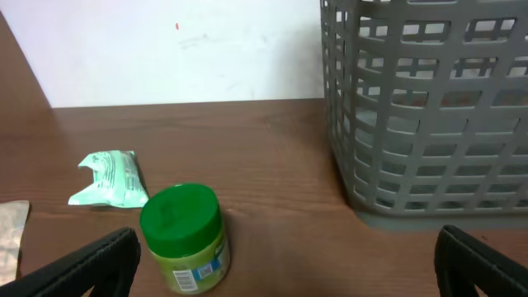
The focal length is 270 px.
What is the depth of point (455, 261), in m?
0.078
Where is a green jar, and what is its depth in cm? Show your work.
Location: (180, 219)
Edges: (151, 251), (223, 227)
Apparent size = sqrt((223 - 151)^2 + (251 - 227)^2) = 76 px
True size ≈ 6.1 cm
Distance = focal length * true size / apparent size = 270 * 6.1 / 76 = 21.7 cm
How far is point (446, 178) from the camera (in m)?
0.235
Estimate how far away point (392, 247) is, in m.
0.283
